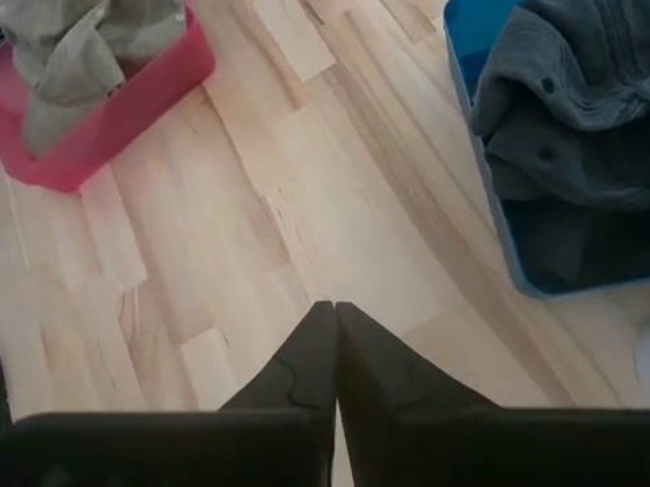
1. Which of the two, point (405,175) or point (14,213), is further from the camera?
point (14,213)
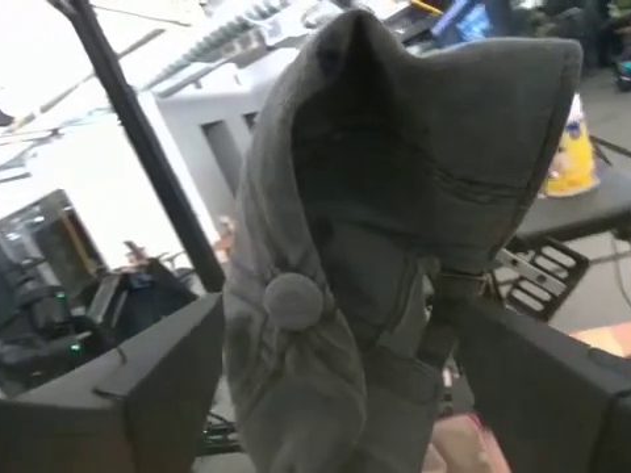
2. Which of the two, point (555,354) or point (477,141), is further from the camera?
point (477,141)
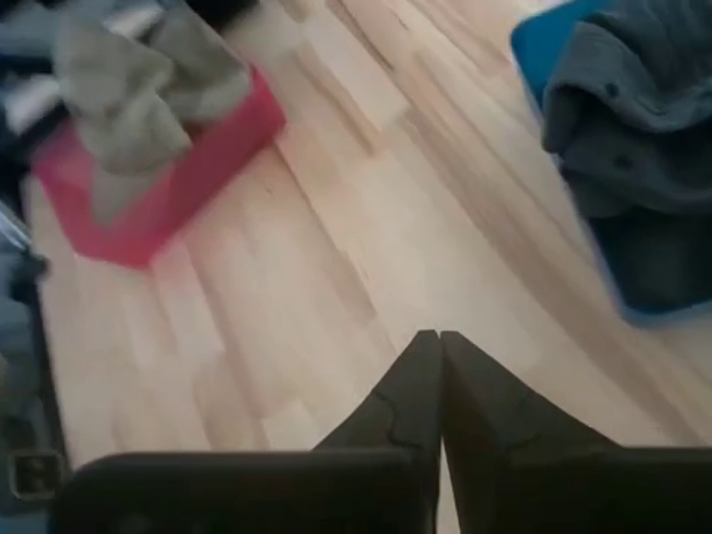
3. Which of the two, point (592,422) or point (76,378), is further from the camera?
point (76,378)
